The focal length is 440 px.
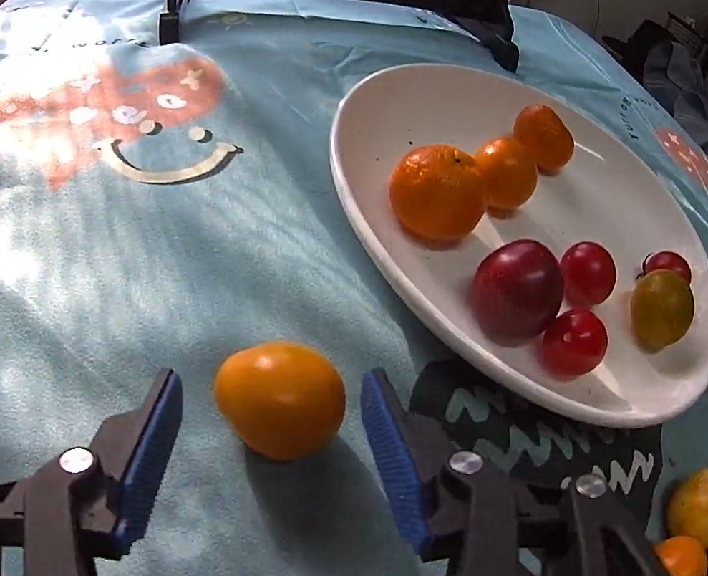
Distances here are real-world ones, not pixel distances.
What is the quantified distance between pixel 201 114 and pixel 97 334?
157mm

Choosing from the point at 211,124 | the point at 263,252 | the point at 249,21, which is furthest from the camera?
the point at 249,21

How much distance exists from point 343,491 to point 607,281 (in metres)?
0.154

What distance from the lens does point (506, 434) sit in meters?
0.156

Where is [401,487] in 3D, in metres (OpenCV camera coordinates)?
(0.011, 0.042, 0.087)

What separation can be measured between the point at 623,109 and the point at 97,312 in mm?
526

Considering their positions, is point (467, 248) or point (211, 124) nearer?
point (467, 248)

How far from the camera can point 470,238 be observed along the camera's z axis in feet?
0.707

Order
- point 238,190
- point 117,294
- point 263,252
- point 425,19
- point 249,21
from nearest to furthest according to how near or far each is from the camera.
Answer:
point 117,294, point 263,252, point 238,190, point 249,21, point 425,19

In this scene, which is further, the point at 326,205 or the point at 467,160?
the point at 326,205

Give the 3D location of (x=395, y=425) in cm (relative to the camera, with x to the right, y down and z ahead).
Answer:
(1.0, 3.1, 9.6)

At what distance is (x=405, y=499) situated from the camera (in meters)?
0.083

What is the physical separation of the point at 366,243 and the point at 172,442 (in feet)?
0.316

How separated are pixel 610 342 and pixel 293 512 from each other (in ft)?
0.561

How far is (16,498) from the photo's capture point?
60 mm

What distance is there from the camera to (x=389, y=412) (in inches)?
4.02

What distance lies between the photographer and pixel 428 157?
18.5 centimetres

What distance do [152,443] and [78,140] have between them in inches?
7.78

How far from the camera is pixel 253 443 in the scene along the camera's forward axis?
0.128m

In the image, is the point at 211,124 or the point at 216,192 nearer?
the point at 216,192

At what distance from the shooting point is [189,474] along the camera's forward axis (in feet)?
0.423

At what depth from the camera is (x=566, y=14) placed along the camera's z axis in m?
1.010

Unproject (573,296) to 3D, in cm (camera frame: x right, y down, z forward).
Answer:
(10.9, 0.5, 19.9)
